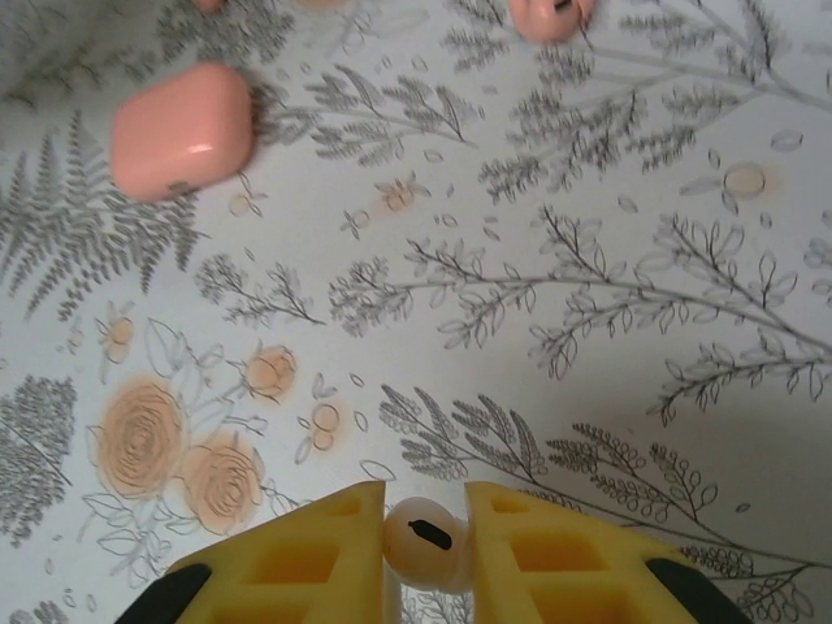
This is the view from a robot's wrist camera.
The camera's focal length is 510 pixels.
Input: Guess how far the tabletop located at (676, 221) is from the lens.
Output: 13.1 centimetres
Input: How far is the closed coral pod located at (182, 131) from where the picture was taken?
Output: 17.8 centimetres
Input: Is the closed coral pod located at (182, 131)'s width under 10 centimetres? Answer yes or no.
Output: Yes
